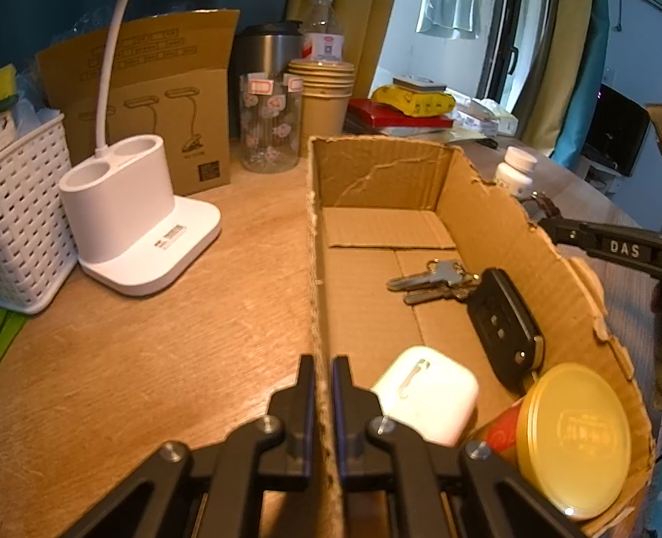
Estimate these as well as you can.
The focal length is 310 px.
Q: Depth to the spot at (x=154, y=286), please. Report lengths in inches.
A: 6.7
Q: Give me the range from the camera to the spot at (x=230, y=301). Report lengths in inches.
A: 7.1
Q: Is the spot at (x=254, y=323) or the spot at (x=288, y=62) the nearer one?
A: spot at (x=254, y=323)
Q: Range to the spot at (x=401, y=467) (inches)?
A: 2.4
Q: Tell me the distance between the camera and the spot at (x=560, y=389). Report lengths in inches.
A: 3.0
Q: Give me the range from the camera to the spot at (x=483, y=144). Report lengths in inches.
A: 19.6
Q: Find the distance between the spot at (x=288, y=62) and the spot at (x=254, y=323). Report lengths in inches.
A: 12.2
